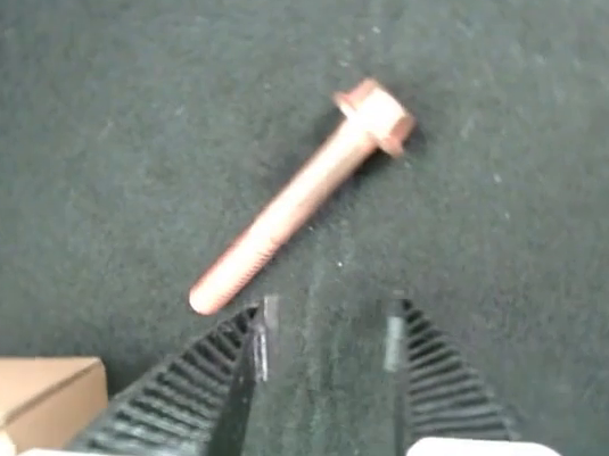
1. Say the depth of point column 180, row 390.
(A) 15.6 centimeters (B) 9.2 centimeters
(B)
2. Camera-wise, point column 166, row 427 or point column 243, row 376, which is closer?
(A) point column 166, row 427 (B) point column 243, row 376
(A)
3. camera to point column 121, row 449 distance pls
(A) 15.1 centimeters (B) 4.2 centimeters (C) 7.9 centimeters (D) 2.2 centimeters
(C)
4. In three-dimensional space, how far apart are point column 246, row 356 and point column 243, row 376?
0.4 centimeters.
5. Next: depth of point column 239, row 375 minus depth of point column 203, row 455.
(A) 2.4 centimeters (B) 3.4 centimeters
(A)
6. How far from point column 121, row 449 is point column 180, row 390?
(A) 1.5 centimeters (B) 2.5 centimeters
(A)
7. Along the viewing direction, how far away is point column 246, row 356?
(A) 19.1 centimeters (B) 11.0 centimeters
(B)
